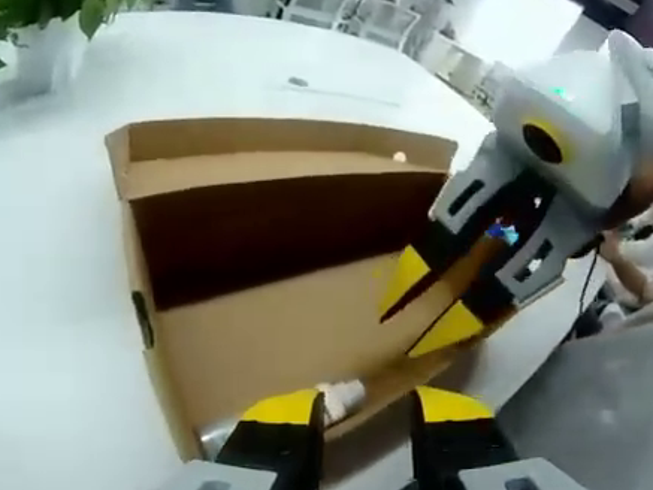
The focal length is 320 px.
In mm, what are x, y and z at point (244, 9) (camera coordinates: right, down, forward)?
(-853, -2178, 2272)

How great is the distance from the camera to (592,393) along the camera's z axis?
204mm

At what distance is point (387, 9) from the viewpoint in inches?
93.21

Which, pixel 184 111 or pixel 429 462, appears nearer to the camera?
pixel 429 462

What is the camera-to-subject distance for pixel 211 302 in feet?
0.747

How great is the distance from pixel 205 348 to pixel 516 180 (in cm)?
22.6

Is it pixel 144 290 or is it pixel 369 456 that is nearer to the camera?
pixel 144 290

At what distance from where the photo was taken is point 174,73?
1.437 ft

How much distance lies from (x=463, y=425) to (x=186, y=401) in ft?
0.577

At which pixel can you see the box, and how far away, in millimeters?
(283, 299), 250 millimeters

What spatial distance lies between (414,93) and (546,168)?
750mm

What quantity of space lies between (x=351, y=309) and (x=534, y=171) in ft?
0.596

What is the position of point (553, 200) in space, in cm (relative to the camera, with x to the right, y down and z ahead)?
(11.7, -2.4, 13.1)

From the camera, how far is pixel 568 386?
0.239 m

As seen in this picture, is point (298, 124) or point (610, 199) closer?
point (610, 199)

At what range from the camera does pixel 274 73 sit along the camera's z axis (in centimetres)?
54.2

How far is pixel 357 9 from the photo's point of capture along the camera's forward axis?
2642mm

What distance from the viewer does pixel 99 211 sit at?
0.789 ft
